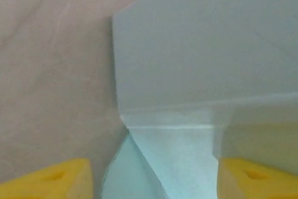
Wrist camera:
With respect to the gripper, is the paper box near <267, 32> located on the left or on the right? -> Right, as far as I can tell.
